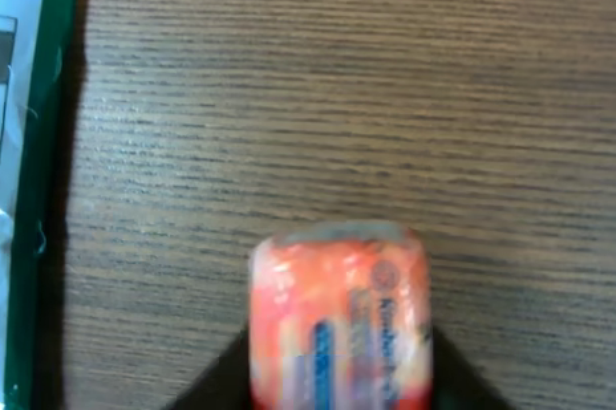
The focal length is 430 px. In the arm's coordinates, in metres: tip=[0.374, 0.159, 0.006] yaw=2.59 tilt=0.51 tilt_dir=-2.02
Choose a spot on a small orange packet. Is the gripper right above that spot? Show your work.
Small orange packet: at (340, 311)
Spot straight below the gripper: (341, 328)
Offset right in the image ≈ 0.002 m
Offset up in the image ≈ 0.012 m
Image right, in the arm's axes = (cos(yaw), sin(yaw)) = (cos(2.59), sin(2.59)) = (-0.852, 0.524)
Image up, in the arm's axes = (-sin(yaw), cos(yaw)) = (-0.524, -0.852)
Move = offset right · image right + offset up · image up = 0.002 · (-0.852, 0.524) + 0.012 · (-0.524, -0.852) = (-0.008, -0.009) m
Goal = tip + move = (0.374, 0.159) + (-0.008, -0.009) = (0.366, 0.150) m
Distance to move = √((-0.008)² + (-0.009)²) = 0.012 m
Lined up (within 0.02 m)? 0.012 < 0.02, so yes
